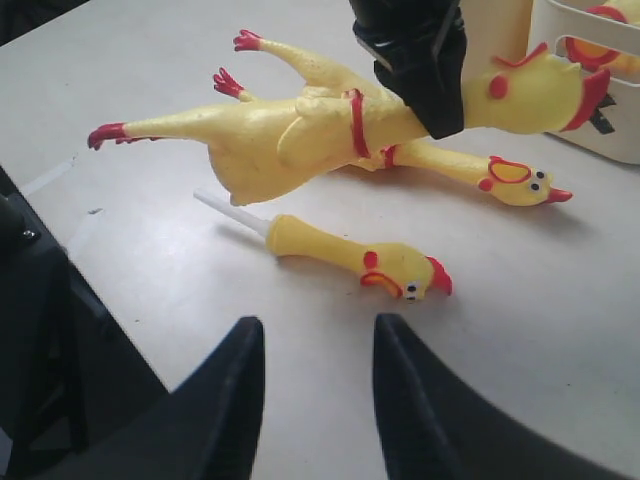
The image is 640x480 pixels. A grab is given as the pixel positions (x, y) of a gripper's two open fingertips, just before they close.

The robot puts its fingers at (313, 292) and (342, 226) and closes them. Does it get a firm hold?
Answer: Yes

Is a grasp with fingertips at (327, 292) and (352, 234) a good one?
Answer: Yes

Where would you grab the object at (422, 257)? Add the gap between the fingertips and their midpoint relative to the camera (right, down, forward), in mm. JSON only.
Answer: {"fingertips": [[343, 301], [368, 239]], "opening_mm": 67, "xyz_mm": [34, 45, 437]}

